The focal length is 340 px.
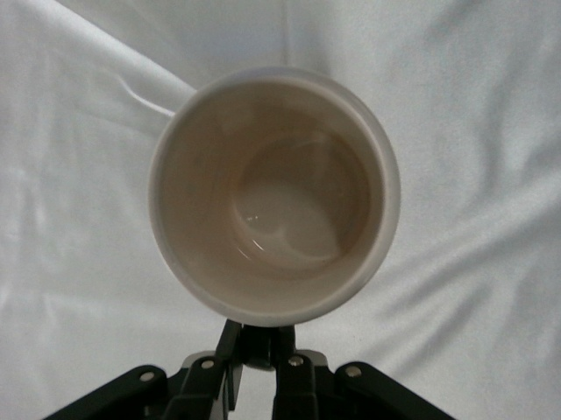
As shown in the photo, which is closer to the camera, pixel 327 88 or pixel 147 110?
pixel 327 88

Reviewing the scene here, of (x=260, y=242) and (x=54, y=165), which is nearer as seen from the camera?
(x=260, y=242)

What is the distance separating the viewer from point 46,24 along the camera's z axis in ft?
0.781

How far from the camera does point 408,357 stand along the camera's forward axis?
0.226 meters

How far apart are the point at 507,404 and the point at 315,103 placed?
0.760 ft

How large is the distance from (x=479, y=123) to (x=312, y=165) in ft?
0.359

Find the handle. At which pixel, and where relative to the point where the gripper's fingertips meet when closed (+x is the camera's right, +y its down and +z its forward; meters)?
(263, 343), offset (0.003, -0.004, -0.022)

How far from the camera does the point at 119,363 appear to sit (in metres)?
0.251

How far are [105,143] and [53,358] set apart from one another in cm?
16.9

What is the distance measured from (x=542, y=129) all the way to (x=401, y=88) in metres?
0.089

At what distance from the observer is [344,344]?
23.1 cm

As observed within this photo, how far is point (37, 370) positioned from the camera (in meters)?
0.258

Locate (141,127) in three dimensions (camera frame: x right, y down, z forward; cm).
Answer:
(-9.8, -5.9, 23.5)

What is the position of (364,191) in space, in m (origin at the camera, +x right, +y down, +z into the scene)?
(0.047, -0.012, 0.196)

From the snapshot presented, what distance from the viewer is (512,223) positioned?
0.699 ft

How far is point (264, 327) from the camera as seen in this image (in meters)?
0.145

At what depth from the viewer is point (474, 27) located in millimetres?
207

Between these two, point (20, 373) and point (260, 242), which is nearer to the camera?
point (260, 242)
